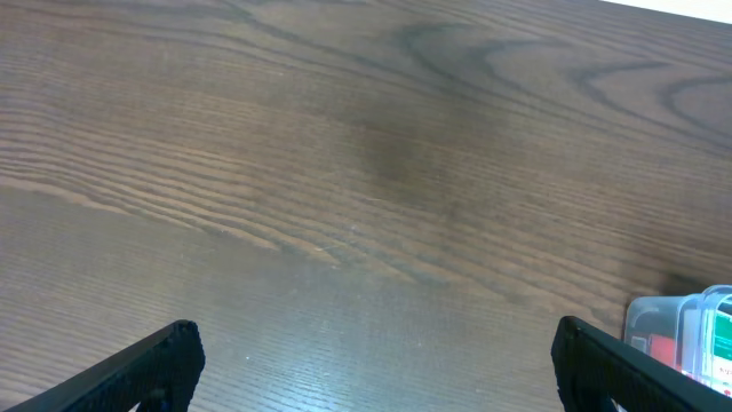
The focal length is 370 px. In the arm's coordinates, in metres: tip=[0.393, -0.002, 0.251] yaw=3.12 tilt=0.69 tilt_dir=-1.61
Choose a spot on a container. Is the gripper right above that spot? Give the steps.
Container: pixel (677, 325)
Going straight down, the gripper lands at: (362, 306)
Gap right in the image ≈ 0.254 m
Gap up in the image ≈ -0.012 m
Image right, in the arm's axes = (cos(yaw), sin(yaw)) = (cos(3.12), sin(3.12)) = (-1.000, 0.022)
Image up, in the arm's axes = (-sin(yaw), cos(yaw)) = (-0.022, -1.000)
Move = gap right × image right + gap up × image up = 0.254 × (-1.000, 0.022) + (-0.012) × (-0.022, -1.000) = (-0.254, 0.018) m
New position = tip + move = (0.393, -0.002) + (-0.254, 0.018) = (0.139, 0.016) m
Length of the move = √((-0.254)² + 0.018²) = 0.255 m
Lined up (within 0.02 m)? 0.255 ≥ 0.02, so no
